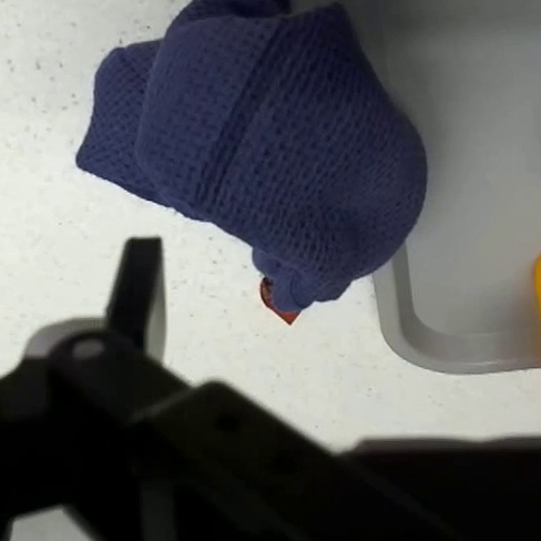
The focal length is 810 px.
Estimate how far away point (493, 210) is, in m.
0.423
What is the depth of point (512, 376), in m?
0.528
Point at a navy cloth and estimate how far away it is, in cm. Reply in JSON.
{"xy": [249, 131], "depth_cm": 28.9}
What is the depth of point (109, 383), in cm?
10.4
